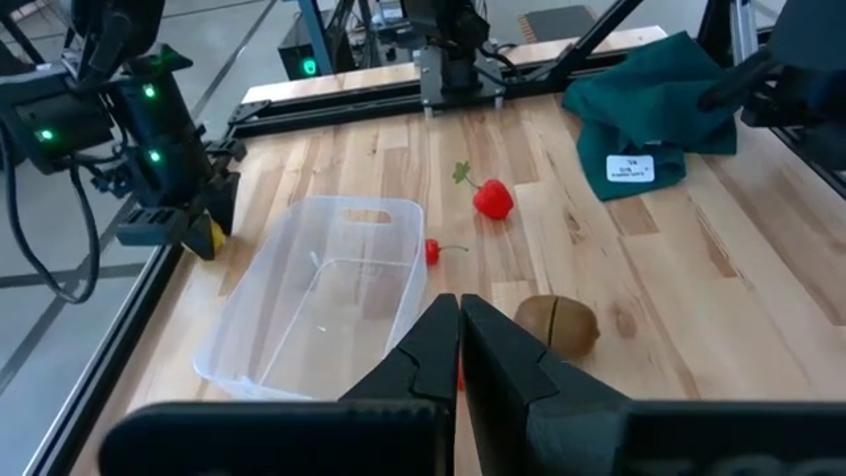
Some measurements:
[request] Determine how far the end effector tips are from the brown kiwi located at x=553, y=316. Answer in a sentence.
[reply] Measured at the fingertips, my distance to the brown kiwi located at x=553, y=316 is 9.9 inches.
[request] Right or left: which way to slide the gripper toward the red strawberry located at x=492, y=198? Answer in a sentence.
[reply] To line up with the red strawberry located at x=492, y=198, the gripper must shift right.
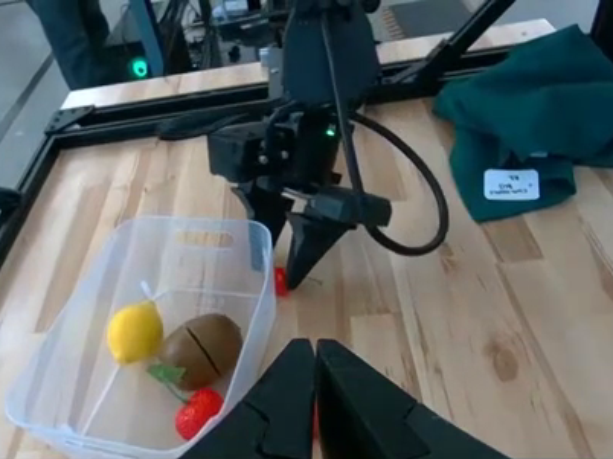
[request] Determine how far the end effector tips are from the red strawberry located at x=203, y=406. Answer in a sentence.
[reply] Measured at the fingertips, my distance to the red strawberry located at x=203, y=406 is 11.3 inches.
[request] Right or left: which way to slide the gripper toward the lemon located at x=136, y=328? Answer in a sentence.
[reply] To line up with the lemon located at x=136, y=328, the gripper must shift left.
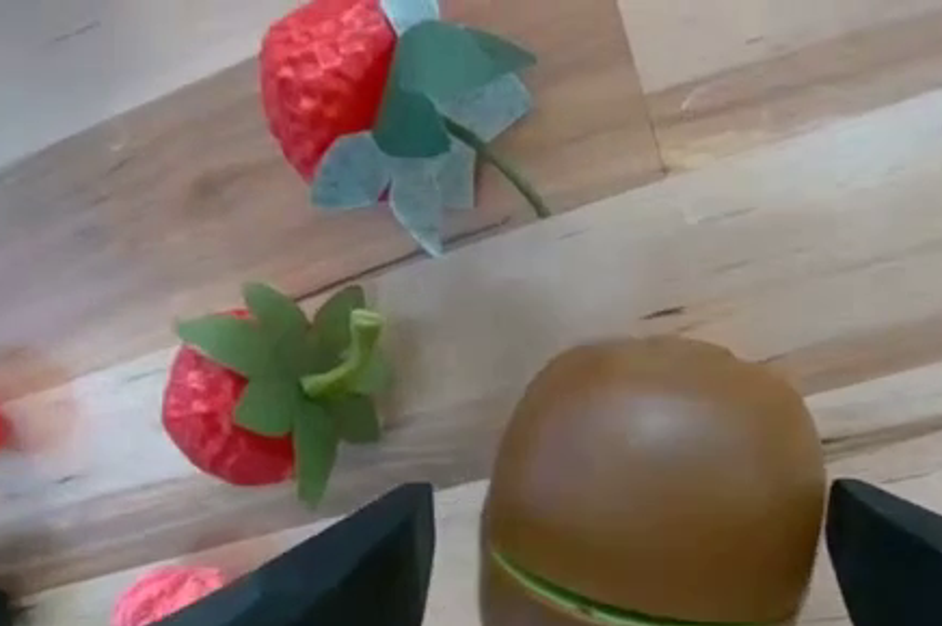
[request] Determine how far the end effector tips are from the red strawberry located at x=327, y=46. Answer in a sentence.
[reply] Measured at the fingertips, my distance to the red strawberry located at x=327, y=46 is 3.2 inches.
